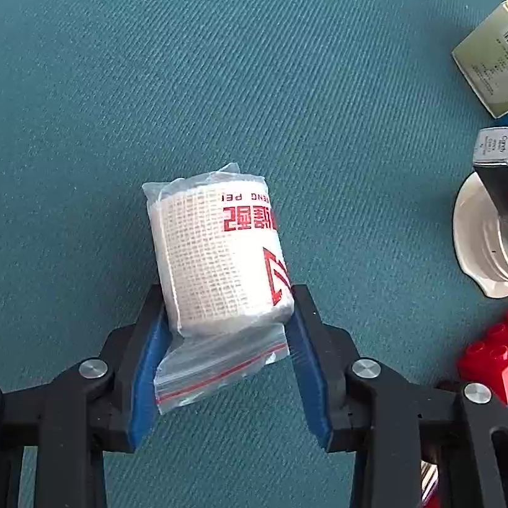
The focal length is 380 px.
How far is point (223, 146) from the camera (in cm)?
14.0
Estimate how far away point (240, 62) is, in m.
0.148
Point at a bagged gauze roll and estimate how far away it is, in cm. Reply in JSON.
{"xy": [219, 256], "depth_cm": 10.0}
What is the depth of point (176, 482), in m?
0.111
